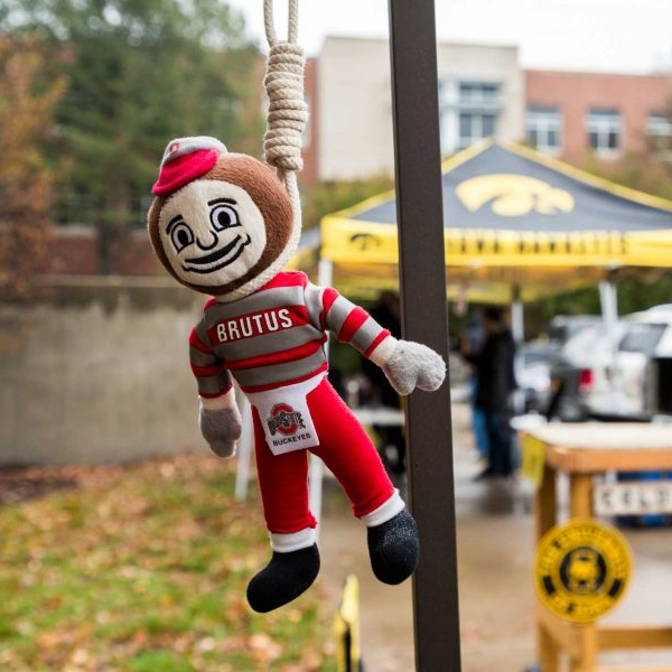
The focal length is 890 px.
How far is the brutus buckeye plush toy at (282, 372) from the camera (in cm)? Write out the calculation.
Opposite edges: (180, 137), (297, 599)
True size: about 35.1 cm
Apparent size = sqrt((297 - 180)^2 + (599 - 137)^2) = 477 px
Distance = focal length * true size / apparent size = 890 * 35.1 / 477 = 65.5 cm
